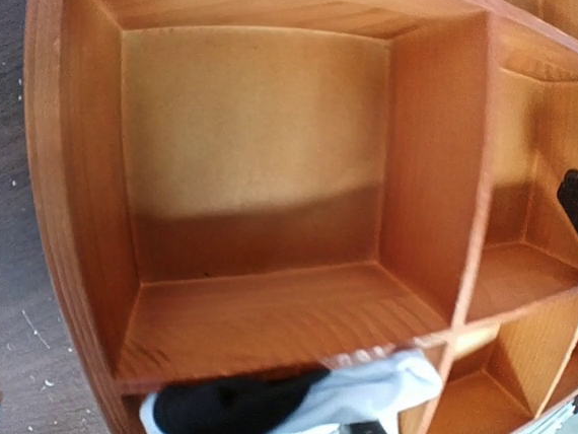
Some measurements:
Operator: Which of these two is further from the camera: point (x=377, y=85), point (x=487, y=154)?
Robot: Point (x=377, y=85)
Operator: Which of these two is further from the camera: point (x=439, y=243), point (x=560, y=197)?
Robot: Point (x=560, y=197)
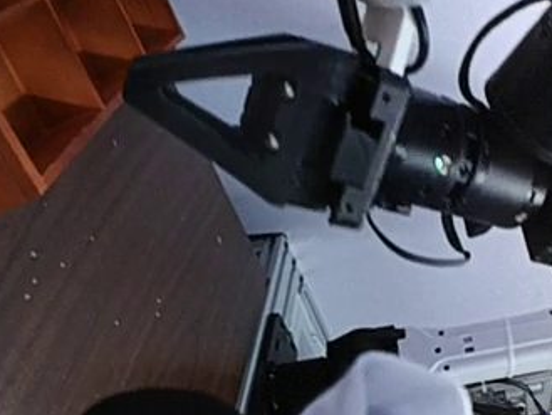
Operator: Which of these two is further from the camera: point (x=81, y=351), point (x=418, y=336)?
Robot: Point (x=418, y=336)
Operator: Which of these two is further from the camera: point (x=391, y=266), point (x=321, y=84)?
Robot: Point (x=391, y=266)
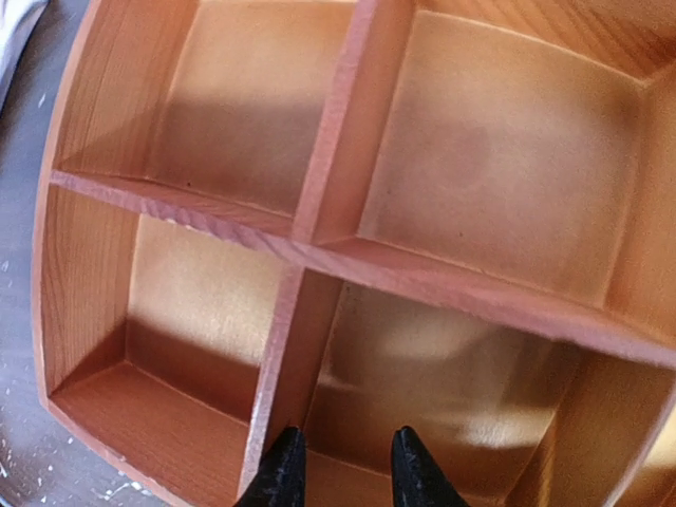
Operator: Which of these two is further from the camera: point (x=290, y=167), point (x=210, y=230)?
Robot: Point (x=290, y=167)
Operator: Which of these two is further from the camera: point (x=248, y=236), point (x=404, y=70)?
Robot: Point (x=404, y=70)
